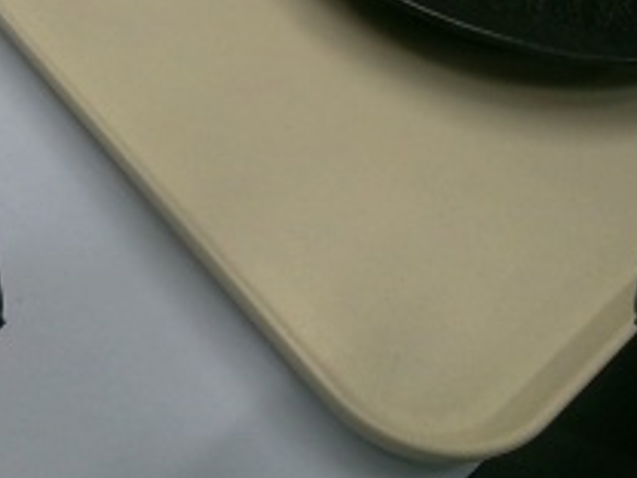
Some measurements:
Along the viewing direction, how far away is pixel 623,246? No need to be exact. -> Approx. 21 centimetres.
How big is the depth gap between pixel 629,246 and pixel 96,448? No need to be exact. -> Approx. 6 centimetres.
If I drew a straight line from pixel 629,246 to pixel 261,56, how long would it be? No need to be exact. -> Approx. 14 centimetres.
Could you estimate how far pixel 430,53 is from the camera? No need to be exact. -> Approx. 26 centimetres.
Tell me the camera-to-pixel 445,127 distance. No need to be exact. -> Approx. 23 centimetres.
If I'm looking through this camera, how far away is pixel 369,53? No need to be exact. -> Approx. 25 centimetres.
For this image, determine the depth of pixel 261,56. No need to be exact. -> Approx. 24 centimetres.
